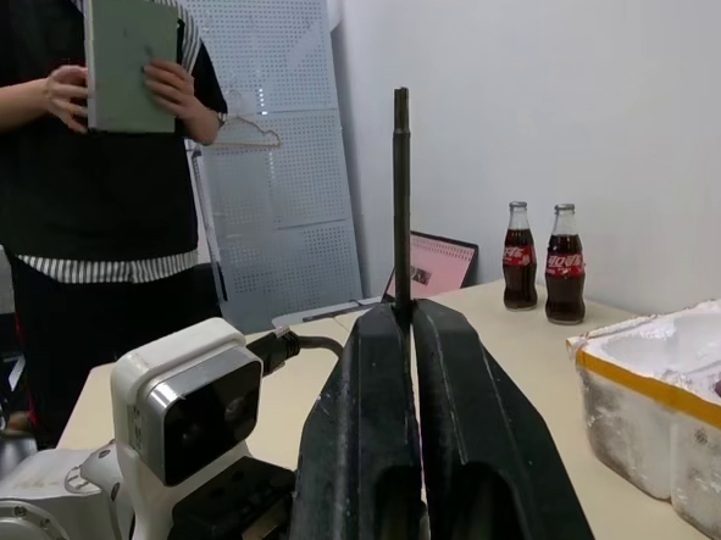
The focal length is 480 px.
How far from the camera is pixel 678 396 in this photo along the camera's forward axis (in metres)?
0.314

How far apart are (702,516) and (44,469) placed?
392 mm

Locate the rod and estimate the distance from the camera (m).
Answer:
[401, 189], 0.100 m

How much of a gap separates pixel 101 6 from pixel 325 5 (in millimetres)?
993

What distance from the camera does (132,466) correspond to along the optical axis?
15.9 centimetres

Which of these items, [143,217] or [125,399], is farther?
[143,217]

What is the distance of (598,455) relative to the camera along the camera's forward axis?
0.400 m

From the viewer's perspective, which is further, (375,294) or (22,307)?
(375,294)

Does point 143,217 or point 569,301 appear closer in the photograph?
point 569,301

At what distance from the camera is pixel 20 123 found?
0.802 meters

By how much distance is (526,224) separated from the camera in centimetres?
74.9

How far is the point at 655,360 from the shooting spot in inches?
14.93

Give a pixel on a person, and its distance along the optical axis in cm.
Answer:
(105, 163), 87.4 cm

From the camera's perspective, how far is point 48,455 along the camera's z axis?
224 millimetres

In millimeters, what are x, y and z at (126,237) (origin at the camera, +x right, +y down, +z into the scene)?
(-445, -62, 904)

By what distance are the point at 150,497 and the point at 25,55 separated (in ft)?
3.127

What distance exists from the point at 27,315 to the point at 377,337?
3.399ft

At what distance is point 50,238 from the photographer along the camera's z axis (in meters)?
0.869

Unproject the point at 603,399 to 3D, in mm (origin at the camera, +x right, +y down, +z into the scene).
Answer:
(191, 102, 377)
